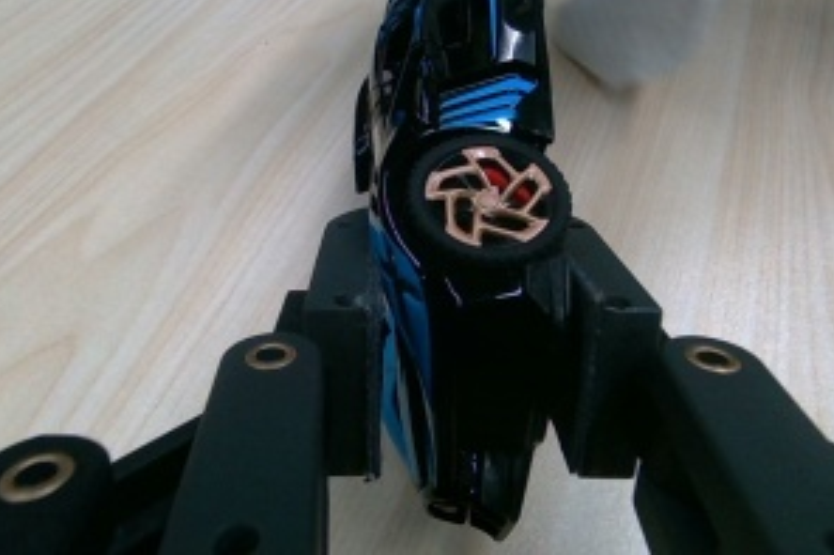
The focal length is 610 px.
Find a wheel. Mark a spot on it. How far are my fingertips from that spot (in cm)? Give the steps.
Where the fingertips would meet: at (452, 257), depth ≈ 11.4 cm
Wheel: at (488, 192), depth ≈ 7.1 cm
Forward = object depth − fingertip depth = 7.1 − 11.4 = -4.3 cm
Right of the fingertips ≈ 0.1 cm
Down from the fingertips ≈ -1.0 cm
Total distance = √(forward² + right² + down²) = √((-4.3)² + 0.1² + (-1.0)²) = 4.4 cm
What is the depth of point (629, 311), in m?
0.071
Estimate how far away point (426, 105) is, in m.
0.089
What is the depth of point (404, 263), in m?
0.073
